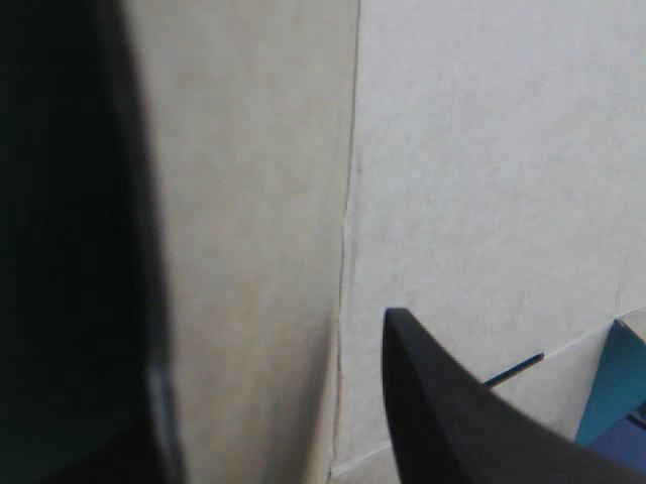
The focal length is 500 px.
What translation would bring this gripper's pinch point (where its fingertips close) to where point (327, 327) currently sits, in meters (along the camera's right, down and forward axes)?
(0.001, 0.000, 0.023)

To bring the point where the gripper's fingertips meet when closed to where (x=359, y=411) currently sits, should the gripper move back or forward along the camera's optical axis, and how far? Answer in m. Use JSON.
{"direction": "forward", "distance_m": 0.051}

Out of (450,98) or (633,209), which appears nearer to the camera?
(450,98)

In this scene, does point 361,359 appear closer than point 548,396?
Yes

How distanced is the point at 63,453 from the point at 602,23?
201 millimetres

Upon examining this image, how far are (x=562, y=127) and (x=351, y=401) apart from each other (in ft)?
0.400

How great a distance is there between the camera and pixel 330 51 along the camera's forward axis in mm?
115

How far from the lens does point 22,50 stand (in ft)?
0.266

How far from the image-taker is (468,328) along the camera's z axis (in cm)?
19.2

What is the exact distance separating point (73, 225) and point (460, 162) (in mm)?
112

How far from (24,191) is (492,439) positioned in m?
0.082

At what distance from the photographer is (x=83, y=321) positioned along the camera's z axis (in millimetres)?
94

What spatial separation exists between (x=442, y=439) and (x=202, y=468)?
0.032 metres

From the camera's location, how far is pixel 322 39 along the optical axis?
113 millimetres

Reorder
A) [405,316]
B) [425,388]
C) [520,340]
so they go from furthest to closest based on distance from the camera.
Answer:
[520,340]
[405,316]
[425,388]

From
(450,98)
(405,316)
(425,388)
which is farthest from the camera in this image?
(450,98)

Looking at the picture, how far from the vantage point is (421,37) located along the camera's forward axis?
5.15 inches

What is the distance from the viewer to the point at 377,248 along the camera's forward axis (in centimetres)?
14.8

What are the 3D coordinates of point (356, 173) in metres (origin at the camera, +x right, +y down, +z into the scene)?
(0.010, -0.012, 0.133)

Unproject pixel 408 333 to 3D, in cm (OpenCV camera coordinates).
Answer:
(1.8, 2.4, 10.2)

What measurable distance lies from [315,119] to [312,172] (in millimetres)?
13

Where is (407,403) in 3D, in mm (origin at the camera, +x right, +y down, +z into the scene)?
(16, 35, 93)

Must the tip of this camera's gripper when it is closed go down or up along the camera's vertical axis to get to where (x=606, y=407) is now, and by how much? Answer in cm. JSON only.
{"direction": "down", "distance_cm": 8.1}

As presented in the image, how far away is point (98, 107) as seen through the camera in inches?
3.38

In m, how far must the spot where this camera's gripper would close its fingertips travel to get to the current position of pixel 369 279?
0.036

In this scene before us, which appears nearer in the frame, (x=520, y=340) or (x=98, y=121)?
(x=98, y=121)

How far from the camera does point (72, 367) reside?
9.6 cm
